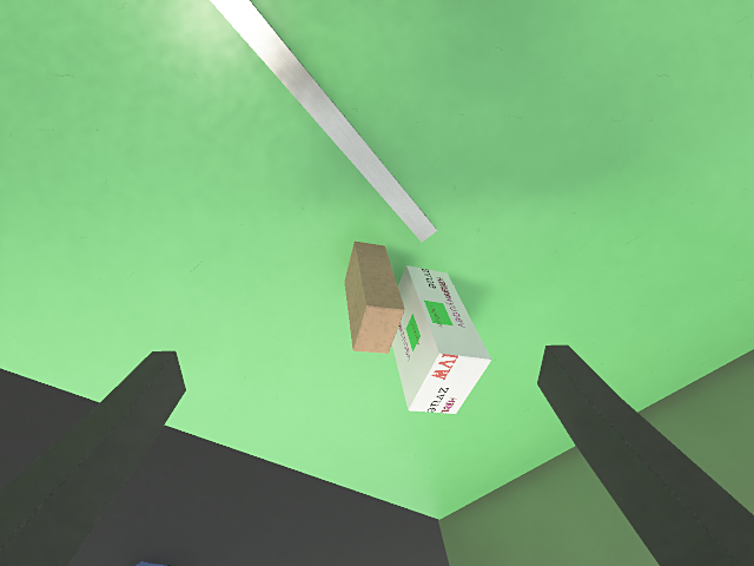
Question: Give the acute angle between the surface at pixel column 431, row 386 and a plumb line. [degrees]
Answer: 89 degrees

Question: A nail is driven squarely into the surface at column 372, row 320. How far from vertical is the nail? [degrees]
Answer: 0 degrees

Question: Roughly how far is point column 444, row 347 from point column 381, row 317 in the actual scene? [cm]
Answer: 4.1 cm

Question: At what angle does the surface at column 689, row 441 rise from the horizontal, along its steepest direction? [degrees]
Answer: 90 degrees

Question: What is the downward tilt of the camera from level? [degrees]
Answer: 53 degrees

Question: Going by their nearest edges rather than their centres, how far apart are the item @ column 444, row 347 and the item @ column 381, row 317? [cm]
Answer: 2.0 cm

